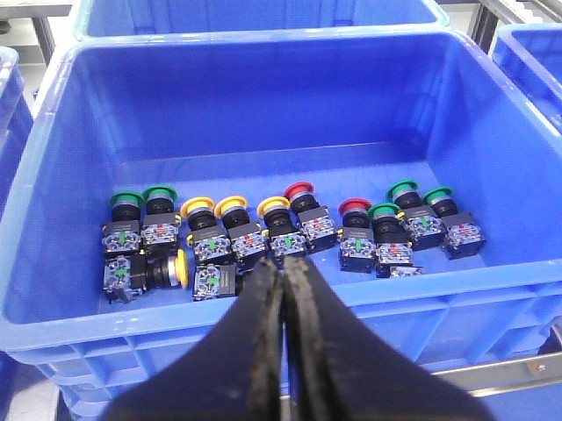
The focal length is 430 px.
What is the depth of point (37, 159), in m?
0.32
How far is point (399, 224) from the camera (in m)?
0.46
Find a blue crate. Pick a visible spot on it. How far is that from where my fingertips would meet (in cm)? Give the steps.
Where the fingertips would meet: pixel (280, 315), depth ≈ 11.6 cm
Blue crate: pixel (102, 17), depth ≈ 52.4 cm
Forward = object depth - fingertip depth = 52.4 - 11.6 = 40.8 cm
Right of the fingertips ≈ -21.5 cm
Down from the fingertips ≈ -24.3 cm
Distance = sqrt(forward^2 + right^2 + down^2) = sqrt(40.8^2 + (-21.5)^2 + (-24.3)^2) = 52.1 cm
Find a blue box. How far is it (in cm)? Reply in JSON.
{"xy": [539, 67], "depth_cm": 44.2}
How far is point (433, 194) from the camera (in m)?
0.49
